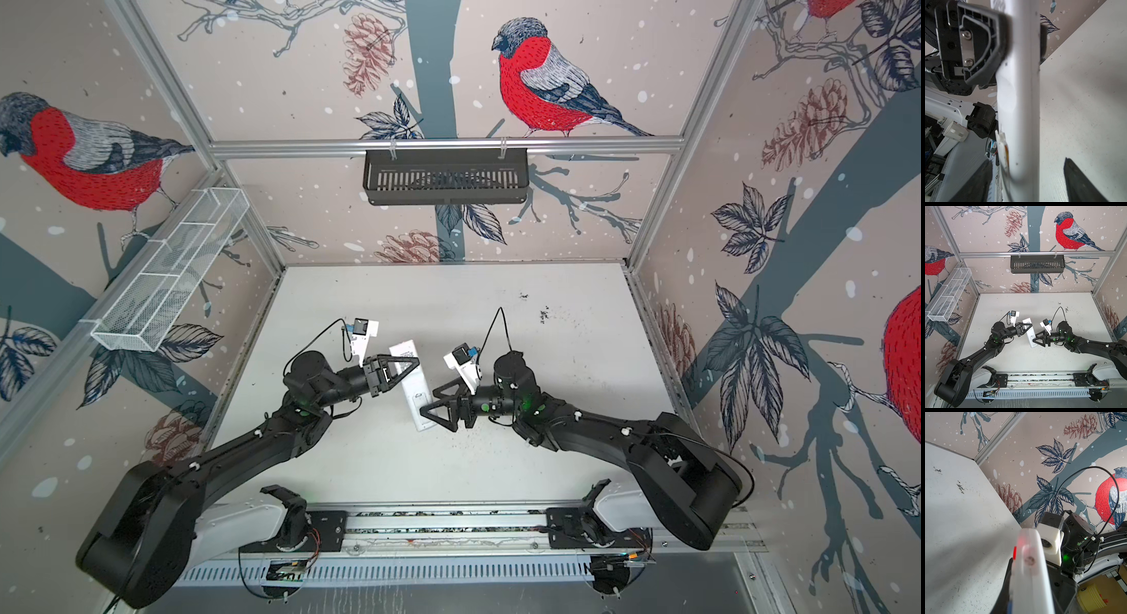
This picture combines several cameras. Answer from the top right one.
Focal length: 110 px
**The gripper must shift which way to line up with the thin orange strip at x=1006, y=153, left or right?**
left

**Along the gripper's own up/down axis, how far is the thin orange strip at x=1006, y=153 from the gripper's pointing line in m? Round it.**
0.02 m up

